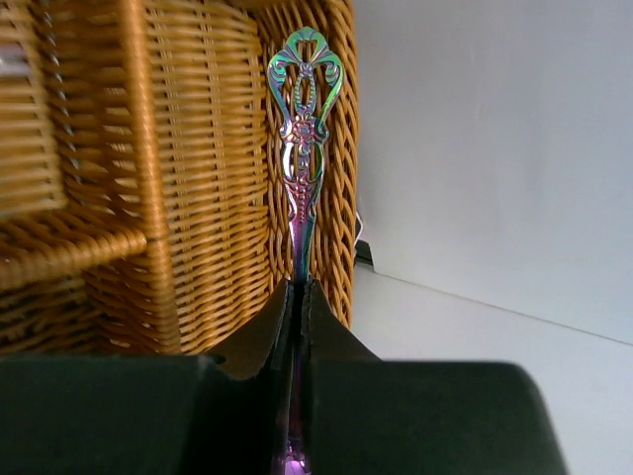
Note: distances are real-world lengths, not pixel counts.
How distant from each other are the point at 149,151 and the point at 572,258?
0.929 feet

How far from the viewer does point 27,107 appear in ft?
0.434

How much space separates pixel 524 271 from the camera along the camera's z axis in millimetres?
310

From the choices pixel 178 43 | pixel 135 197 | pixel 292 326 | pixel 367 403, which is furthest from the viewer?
pixel 178 43

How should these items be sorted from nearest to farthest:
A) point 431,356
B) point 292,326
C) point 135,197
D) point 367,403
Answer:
1. point 367,403
2. point 292,326
3. point 135,197
4. point 431,356

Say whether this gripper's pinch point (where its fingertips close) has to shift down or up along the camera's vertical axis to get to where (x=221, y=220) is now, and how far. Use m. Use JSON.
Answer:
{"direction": "up", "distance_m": 0.030}

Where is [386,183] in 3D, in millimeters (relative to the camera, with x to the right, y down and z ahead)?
(57, -49, 317)

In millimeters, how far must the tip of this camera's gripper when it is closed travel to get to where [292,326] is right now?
52

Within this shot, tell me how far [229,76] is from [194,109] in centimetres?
2.9

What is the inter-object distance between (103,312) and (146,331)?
0.107ft

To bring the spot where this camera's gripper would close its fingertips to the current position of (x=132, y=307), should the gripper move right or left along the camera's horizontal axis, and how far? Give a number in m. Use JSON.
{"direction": "left", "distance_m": 0.063}

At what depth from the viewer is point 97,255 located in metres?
0.113

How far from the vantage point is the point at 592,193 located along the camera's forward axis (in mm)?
225

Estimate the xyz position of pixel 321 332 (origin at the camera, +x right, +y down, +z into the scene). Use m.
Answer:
(0.001, 0.021, 0.090)

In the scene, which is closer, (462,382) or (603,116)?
(462,382)

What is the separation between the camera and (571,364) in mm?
310

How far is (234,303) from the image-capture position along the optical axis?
0.235 m

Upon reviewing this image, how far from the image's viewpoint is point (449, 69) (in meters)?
0.214

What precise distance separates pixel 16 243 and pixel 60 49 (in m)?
0.066

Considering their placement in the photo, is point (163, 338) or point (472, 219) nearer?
point (163, 338)

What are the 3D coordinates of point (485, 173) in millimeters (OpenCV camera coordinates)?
(112, -46, 257)

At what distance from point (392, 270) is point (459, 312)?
80mm

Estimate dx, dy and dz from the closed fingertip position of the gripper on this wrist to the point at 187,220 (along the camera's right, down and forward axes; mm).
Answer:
(-59, -28, 47)

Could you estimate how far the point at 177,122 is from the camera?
18.3cm

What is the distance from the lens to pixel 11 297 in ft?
0.461
